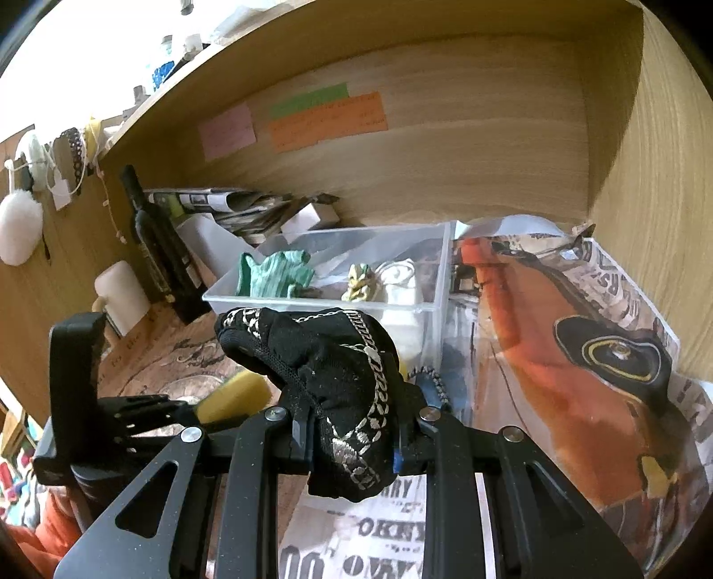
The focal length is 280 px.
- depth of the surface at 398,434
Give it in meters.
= 0.074
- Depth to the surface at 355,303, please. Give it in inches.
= 8.4
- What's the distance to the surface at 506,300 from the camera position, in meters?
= 0.281
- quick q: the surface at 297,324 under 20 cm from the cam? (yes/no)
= Yes.
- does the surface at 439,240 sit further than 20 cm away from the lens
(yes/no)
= Yes.
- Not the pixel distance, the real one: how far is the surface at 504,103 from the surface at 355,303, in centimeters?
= 35.1
